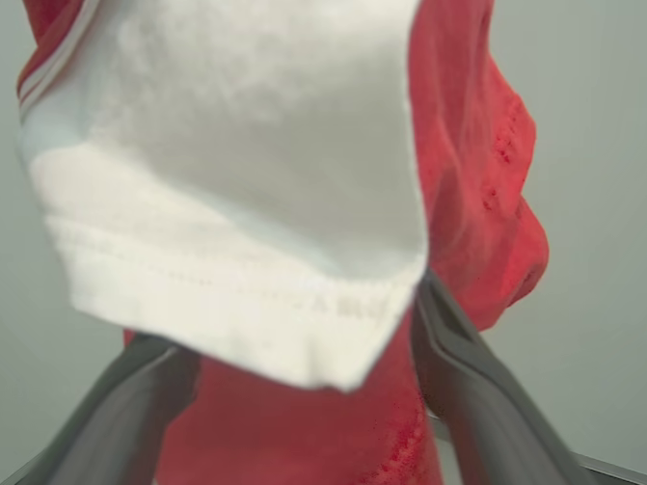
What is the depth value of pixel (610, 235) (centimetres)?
55.6 cm
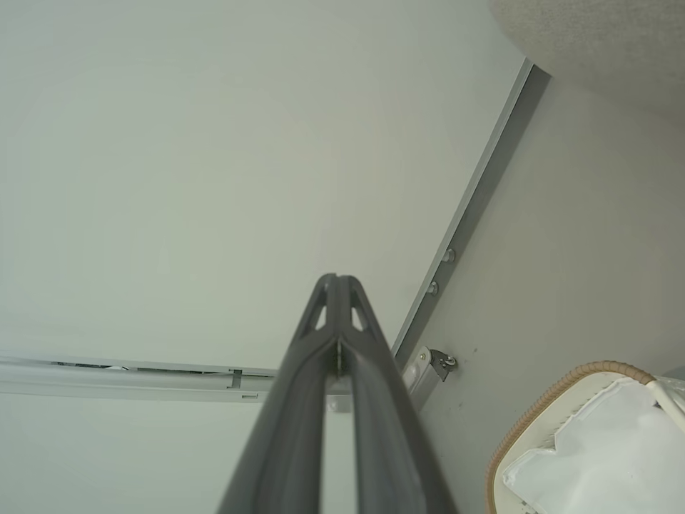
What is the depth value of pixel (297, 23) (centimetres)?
51.7 cm
